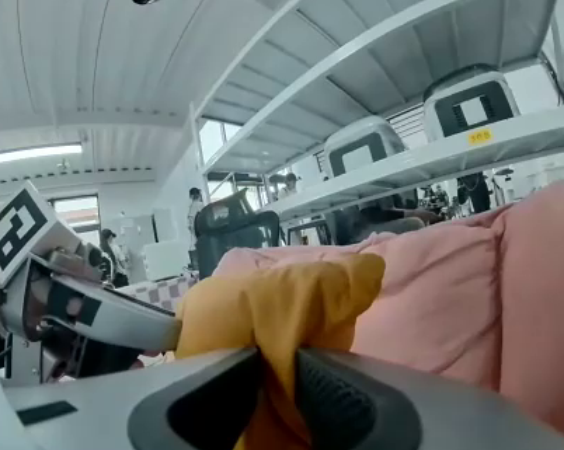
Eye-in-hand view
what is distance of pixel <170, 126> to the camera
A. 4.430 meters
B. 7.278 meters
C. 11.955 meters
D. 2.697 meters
D
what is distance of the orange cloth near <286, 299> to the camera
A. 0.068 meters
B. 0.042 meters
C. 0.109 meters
C
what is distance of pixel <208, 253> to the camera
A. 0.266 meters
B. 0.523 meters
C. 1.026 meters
C
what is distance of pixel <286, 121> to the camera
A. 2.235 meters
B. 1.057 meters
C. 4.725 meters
B
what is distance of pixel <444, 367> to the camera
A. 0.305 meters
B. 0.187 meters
B
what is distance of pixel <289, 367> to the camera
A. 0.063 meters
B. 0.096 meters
B
